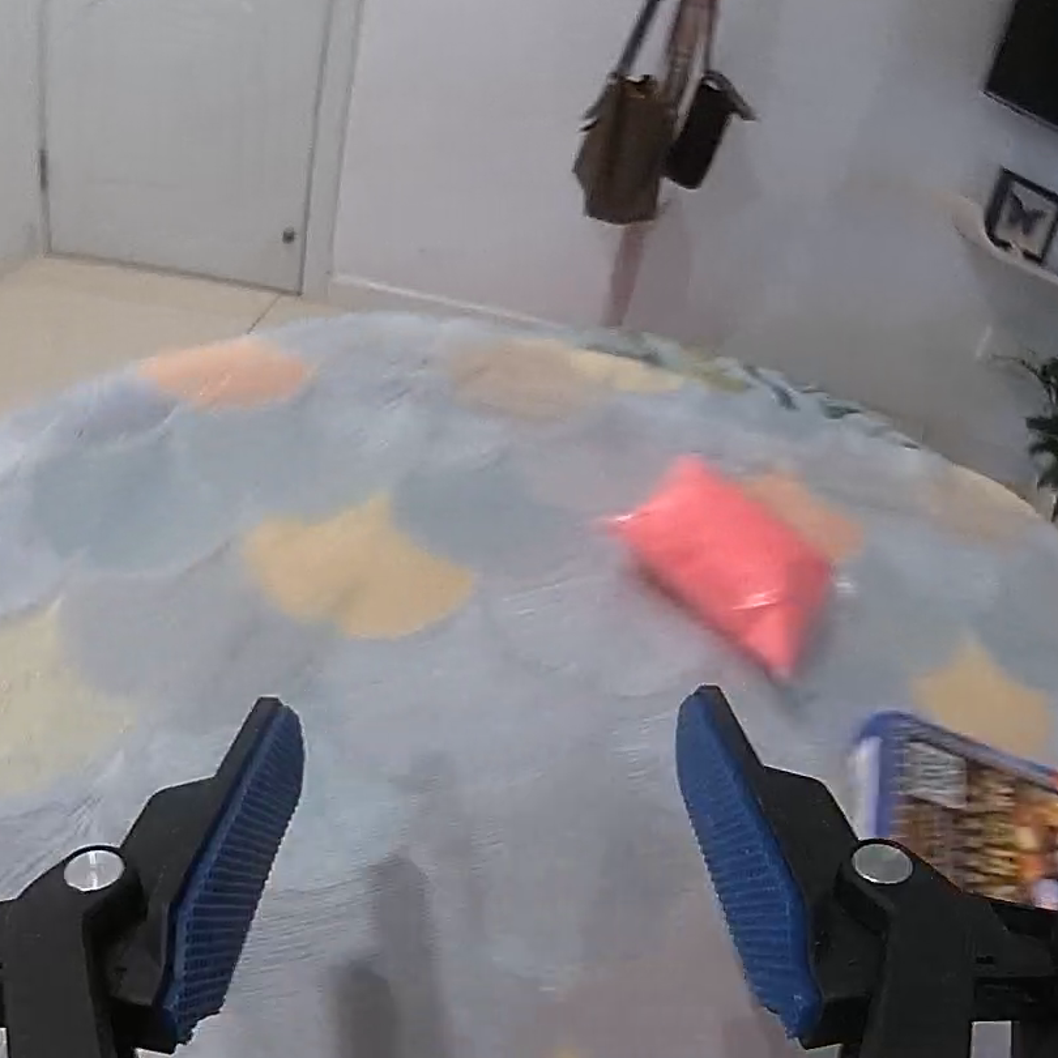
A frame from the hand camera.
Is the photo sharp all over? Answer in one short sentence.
No, much of the scene looks blurred, as if the camera was moving.
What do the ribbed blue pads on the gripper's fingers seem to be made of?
Rubber or soft plastic
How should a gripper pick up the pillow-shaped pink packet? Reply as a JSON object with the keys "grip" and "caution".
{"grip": "close the jaws gently across its narrower sides", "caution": "avoid squeezing hard, as the packet could burst or slip"}
narrower than 30 mm, the red plastic pouch @ 736,568?
Nope
